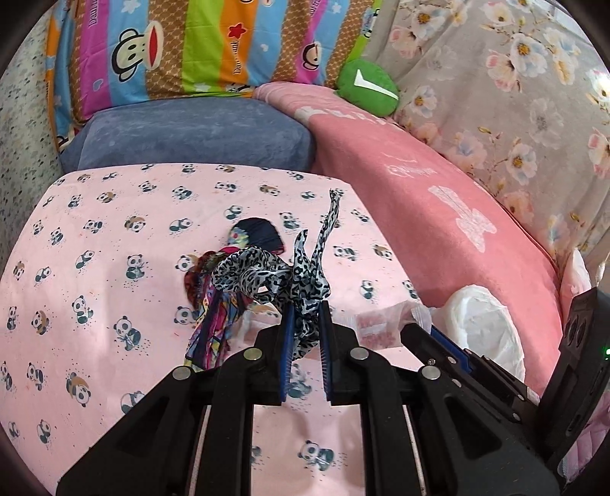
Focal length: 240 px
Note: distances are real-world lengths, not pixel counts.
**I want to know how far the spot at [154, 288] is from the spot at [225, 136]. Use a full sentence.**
Measured point to point, the spot at [154, 288] and the spot at [225, 136] are 48.0 cm apart.

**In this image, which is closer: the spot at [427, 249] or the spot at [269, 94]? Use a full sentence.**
Of the spot at [427, 249] and the spot at [269, 94], the camera is closer to the spot at [427, 249].

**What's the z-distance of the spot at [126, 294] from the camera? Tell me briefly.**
The spot at [126, 294] sits 19.9 cm from the camera.

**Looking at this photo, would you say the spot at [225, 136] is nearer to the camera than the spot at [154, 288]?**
No

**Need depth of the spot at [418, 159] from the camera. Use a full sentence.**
The camera sees the spot at [418, 159] at a depth of 71.9 cm.

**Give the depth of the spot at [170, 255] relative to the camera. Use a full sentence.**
The range from the camera to the spot at [170, 255] is 25.2 cm.

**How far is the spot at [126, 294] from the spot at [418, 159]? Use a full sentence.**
The real-world distance between the spot at [126, 294] and the spot at [418, 159] is approximately 86.7 cm.

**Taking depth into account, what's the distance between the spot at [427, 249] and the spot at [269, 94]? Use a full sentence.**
The Euclidean distance from the spot at [427, 249] to the spot at [269, 94] measures 83.7 cm.

